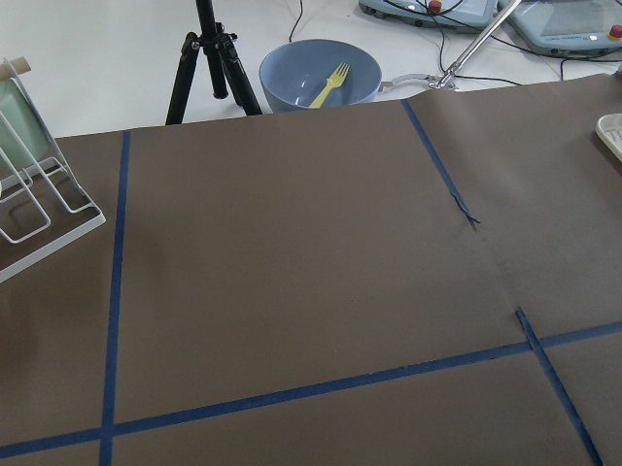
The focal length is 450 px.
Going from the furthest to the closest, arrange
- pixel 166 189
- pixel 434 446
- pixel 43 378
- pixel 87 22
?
1. pixel 87 22
2. pixel 166 189
3. pixel 43 378
4. pixel 434 446

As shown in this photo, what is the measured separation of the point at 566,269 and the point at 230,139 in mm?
437

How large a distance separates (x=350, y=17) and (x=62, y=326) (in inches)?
34.77

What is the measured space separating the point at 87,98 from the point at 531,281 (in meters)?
0.786

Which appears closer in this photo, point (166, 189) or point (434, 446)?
point (434, 446)

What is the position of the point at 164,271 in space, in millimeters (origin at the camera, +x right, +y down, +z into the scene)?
(-156, 38, 480)

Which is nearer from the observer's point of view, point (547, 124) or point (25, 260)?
point (25, 260)

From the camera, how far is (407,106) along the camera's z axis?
25.97 inches

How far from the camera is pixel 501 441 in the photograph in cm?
38.5

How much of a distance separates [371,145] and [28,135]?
1.304 ft

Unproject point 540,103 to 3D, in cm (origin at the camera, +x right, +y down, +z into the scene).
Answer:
(34.2, -19.7, 67.2)

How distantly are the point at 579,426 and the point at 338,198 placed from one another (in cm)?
33.2

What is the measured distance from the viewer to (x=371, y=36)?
0.971 m

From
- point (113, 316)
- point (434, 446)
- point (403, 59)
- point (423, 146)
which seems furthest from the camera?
point (403, 59)

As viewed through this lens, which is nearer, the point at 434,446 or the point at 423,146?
the point at 434,446

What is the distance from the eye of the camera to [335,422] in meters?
0.391

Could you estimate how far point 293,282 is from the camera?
47.7 cm

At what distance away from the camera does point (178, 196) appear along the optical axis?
545mm

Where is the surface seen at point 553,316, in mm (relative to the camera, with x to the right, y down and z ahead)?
(246, 83, 458)

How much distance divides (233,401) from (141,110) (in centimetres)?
59.6

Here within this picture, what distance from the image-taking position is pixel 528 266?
1.626ft

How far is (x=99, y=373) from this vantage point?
41.3cm

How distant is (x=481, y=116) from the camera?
0.651 metres
